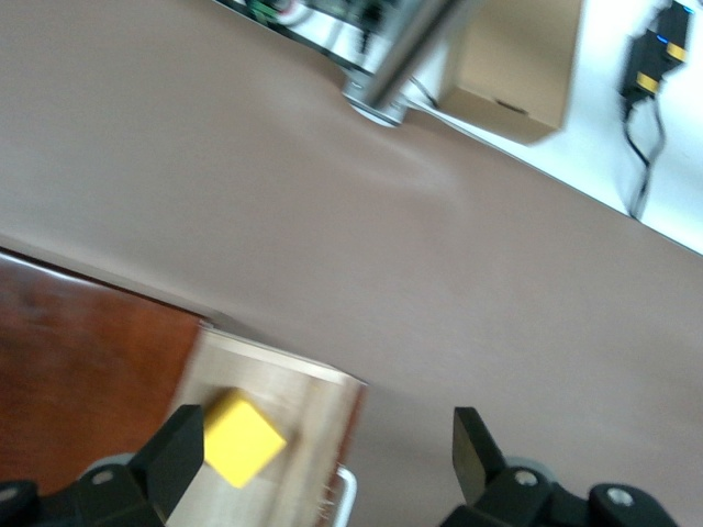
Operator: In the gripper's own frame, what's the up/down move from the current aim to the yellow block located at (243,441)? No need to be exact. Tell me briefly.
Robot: Around 9 cm down, I think.
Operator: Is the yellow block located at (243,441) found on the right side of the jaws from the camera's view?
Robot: no
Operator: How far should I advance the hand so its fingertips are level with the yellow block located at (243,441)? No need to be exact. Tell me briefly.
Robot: About 16 cm along the axis.
